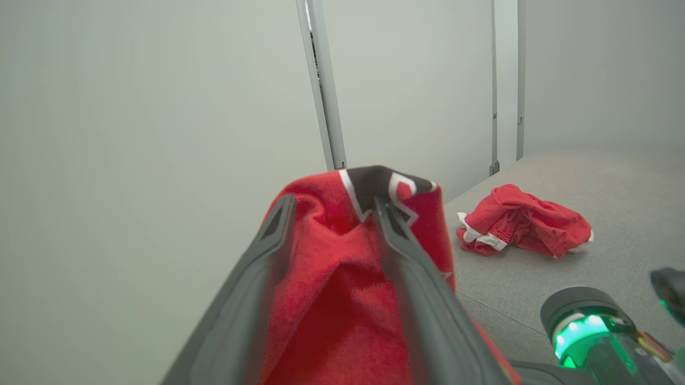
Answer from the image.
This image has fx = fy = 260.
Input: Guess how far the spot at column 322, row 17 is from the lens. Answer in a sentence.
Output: The range from the camera to the spot at column 322, row 17 is 0.677 metres.
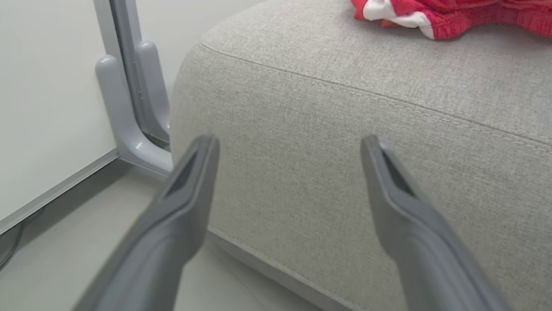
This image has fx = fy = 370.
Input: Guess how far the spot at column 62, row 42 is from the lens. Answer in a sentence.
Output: The range from the camera to the spot at column 62, row 42 is 0.521 metres.
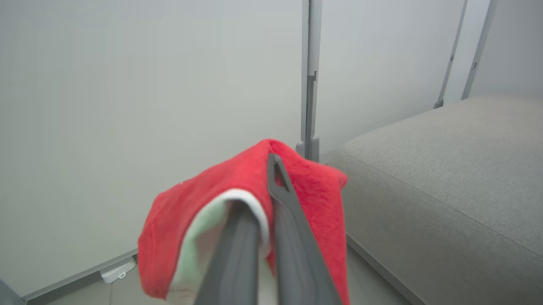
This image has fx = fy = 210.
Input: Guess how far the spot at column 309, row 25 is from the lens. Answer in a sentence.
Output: The range from the camera to the spot at column 309, row 25 is 0.668 metres.
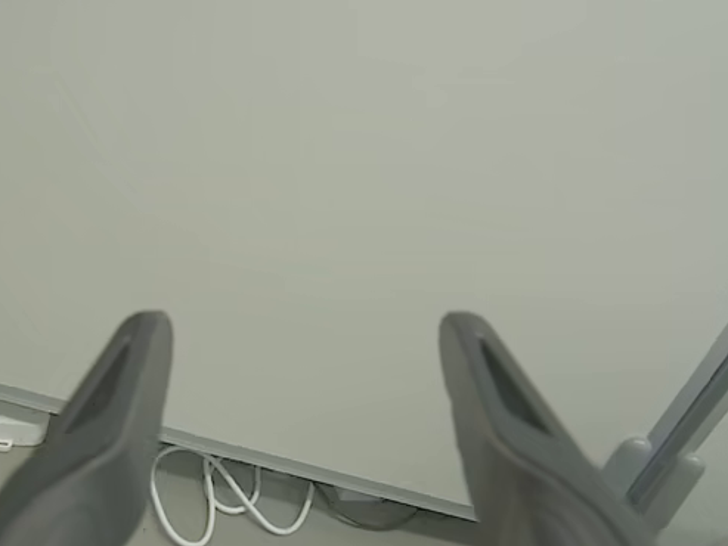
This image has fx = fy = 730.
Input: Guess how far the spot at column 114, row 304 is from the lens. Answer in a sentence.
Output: The range from the camera to the spot at column 114, row 304 is 0.732 metres.
